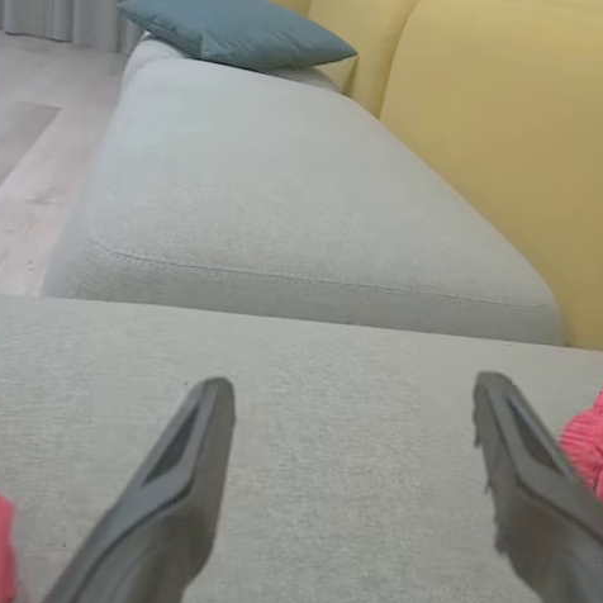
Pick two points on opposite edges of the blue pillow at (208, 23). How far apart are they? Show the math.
True span ≈ 65.3 cm
Opposite edges: (118, 5), (355, 54)
Span in pixels = √((355 - 118)² + (54 - 5)²) = 242 px
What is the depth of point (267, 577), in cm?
24.0
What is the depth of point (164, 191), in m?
0.65
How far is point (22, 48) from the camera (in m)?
2.81
